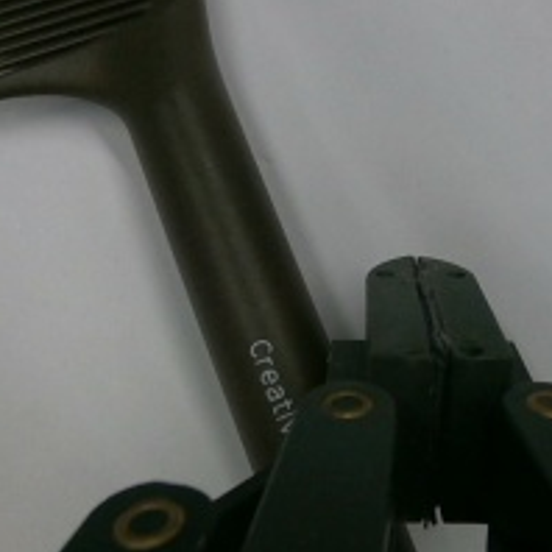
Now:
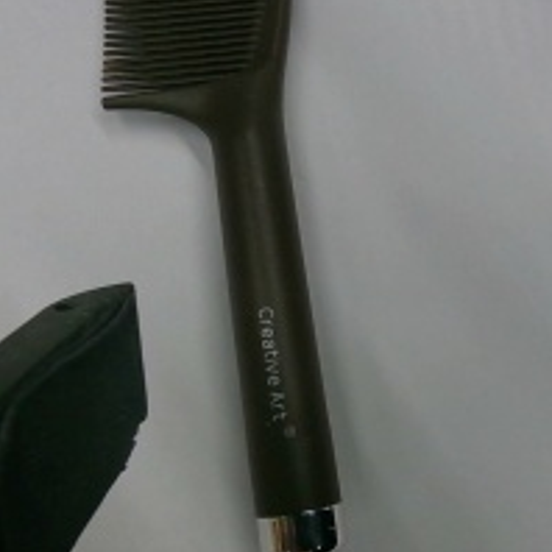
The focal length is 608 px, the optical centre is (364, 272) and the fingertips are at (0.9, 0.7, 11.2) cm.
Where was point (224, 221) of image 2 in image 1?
[168, 228]
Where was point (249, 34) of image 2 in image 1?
out of view
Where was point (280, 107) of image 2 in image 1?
[211, 55]
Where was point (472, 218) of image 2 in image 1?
[499, 204]
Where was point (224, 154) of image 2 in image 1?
[146, 134]
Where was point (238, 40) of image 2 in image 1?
out of view
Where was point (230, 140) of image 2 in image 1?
[151, 111]
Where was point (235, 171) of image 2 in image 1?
[168, 152]
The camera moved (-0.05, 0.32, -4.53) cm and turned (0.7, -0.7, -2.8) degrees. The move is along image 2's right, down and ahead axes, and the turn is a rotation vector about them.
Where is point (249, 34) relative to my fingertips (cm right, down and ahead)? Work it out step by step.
Same point in image 1: out of view, so can't triangulate
Depth by eye ≈ 16.4 cm
Right of the camera = (x - centre x) × depth / focal length = (249 - 364) × 16.4 / 608 = -3.1 cm
Down from the camera = (y - centre y) × depth / focal length = (34 - 272) × 16.4 / 608 = -6.4 cm
From the fingertips = (right, down, depth) - fingertips = (-3.1, -6.4, 16.4) - (0.9, 0.7, 11.2) = (-4.0, -7.1, 5.2) cm
Between the fingers? no
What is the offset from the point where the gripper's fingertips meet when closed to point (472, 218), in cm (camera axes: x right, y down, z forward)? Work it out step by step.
Same point in image 1: (499, 204)
Lens distortion: small
With the camera's turn undone = (499, 204) rotated by (-0.7, 0.7, 2.8) degrees = (510, 218)
Parallax in x = 510 - 472 = 38 px
Pixels from centre = 510 - 364 = 146 px
Depth = (focal length × move right - pixels from centre × move ahead) / parallax = (608 × (-0.05) - 146 × (-4.53)) / 38 = (-30.4 - (-661.38)) / 38 = 630.98 / 38 = 16.6 cm
Right of the camera = (x - centre x) × depth / focal length = (472 - 364) × 16.6 / 608 = 2.9 cm
Down from the camera = (y - centre y) × depth / focal length = (218 - 272) × 16.6 / 608 = -1.5 cm
From the fingertips = (right, down, depth) - fingertips = (2.9, -1.5, 16.6) - (0.9, 0.7, 11.2) = (2.0, -2.2, 5.4) cm
Between the fingers? no
